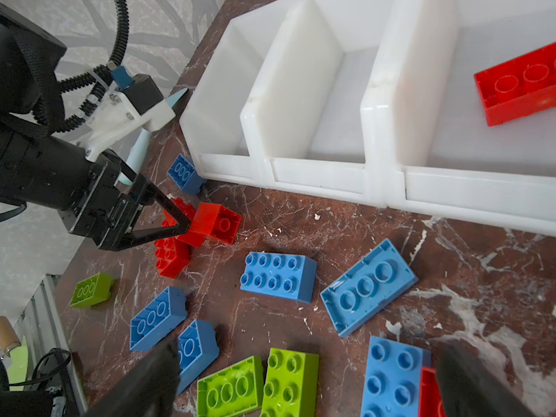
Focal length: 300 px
Prompt: vertically in the picture, does the lime green brick at column 230, row 391 go down or up to reach the blue brick at column 379, row 277?
Response: Up

Prompt: Where the blue brick at column 379, row 277 is the reference, is the lime green brick at column 230, row 391 right or left of it in the photo?
Response: Left

Prompt: With the blue lego at column 161, row 316 as the reference, is the blue brick at column 379, row 277 to its left or right in the image?
Response: Right

Prompt: Is the blue lego at column 161, row 316 positioned nearer to the camera than the blue brick at column 379, row 277, or farther away from it? Answer with closer or farther.
Response: Farther

